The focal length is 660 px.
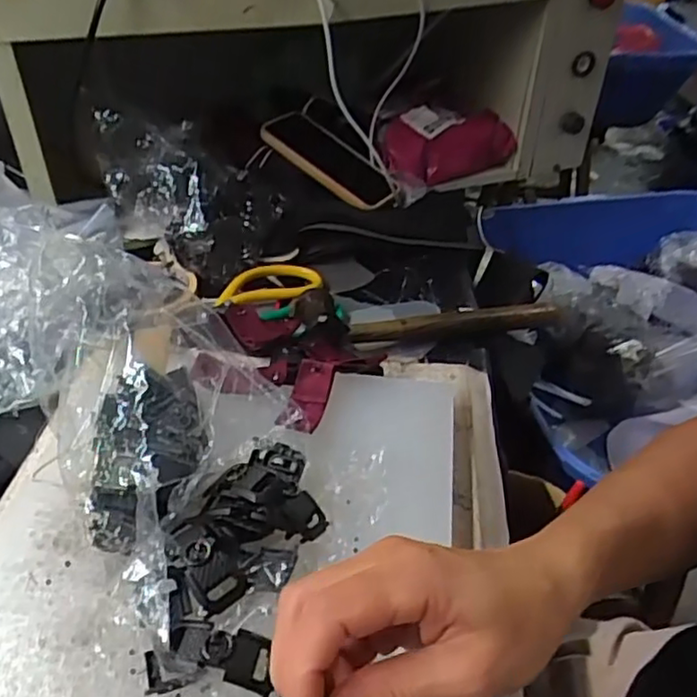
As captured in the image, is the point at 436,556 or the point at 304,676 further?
the point at 436,556

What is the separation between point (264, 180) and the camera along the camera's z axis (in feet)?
2.339

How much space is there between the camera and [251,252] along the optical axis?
65.5cm

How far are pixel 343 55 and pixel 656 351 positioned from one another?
525 mm

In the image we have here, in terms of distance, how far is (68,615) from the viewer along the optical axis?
1.095ft

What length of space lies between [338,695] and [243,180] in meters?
0.600

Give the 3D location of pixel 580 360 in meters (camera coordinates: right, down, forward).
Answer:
(0.306, 0.016, 0.870)

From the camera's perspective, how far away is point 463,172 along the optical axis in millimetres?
815

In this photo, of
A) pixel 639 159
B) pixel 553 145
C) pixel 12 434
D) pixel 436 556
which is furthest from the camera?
pixel 639 159

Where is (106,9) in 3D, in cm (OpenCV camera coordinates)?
(-20.0, -28.0, 54.3)

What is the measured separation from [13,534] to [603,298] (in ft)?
2.529

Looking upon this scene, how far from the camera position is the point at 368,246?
26.46 inches

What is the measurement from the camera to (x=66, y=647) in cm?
32.2

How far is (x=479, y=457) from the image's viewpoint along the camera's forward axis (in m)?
0.455

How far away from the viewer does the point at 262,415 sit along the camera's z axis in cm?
41.3

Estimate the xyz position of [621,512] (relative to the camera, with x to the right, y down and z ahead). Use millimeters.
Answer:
(132, 79, 318)

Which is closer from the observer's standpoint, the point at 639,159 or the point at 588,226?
the point at 588,226

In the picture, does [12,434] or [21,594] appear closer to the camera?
[21,594]

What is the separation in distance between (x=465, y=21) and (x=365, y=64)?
0.496 ft

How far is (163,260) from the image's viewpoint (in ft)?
2.165

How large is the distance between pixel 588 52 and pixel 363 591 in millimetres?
745

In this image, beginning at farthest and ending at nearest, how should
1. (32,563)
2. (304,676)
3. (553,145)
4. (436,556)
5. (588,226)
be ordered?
1. (588,226)
2. (553,145)
3. (32,563)
4. (436,556)
5. (304,676)

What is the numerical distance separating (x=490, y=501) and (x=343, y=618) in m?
0.228
